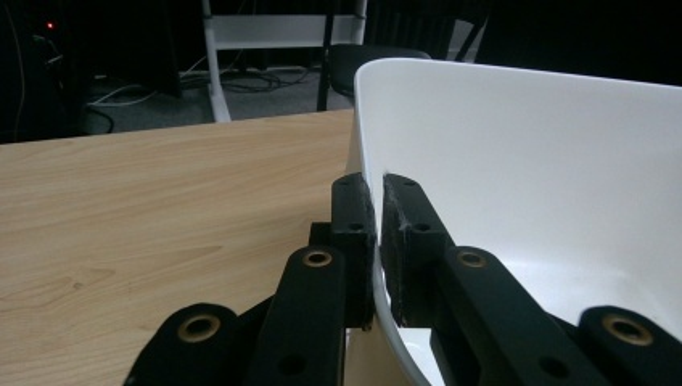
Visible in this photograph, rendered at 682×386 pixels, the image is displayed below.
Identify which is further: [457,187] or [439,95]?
[457,187]

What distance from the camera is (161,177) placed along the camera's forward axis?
324 millimetres

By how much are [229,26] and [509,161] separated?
5.562ft

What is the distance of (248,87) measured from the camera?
190.1cm

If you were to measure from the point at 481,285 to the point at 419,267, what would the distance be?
0.016 meters

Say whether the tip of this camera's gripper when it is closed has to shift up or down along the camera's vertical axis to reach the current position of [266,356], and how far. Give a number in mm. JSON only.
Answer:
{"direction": "down", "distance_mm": 17}

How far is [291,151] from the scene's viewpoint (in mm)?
378

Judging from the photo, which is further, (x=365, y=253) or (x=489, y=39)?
(x=489, y=39)

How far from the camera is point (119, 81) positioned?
1.811 m

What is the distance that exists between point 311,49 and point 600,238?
6.843ft

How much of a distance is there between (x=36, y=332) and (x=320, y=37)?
180.3 cm

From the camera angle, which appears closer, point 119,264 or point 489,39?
point 119,264

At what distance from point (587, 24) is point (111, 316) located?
4.326ft

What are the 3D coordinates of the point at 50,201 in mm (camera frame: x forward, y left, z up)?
(287, 241, -7)

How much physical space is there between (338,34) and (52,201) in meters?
1.710

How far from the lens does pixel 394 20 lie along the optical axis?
208.5 cm

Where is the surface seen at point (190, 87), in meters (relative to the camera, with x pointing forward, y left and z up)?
(1.829, 0.791, 0.557)

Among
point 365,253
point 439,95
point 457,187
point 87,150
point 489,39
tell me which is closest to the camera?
point 365,253

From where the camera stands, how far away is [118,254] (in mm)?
252

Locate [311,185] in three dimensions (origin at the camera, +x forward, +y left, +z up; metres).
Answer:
(0.336, 0.029, 0.008)

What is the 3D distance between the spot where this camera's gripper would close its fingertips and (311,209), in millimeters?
199

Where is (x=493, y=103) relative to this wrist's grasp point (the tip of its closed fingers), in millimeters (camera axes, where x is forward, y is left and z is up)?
(105, -86, 64)

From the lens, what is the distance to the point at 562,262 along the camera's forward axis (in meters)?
0.268

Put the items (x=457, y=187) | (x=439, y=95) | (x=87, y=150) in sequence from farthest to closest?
(x=87, y=150)
(x=457, y=187)
(x=439, y=95)

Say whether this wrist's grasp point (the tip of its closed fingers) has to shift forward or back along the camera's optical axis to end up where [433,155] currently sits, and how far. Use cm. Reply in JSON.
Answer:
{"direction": "forward", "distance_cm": 11.6}

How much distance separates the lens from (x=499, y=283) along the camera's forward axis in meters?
0.065

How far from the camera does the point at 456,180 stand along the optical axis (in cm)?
24.1
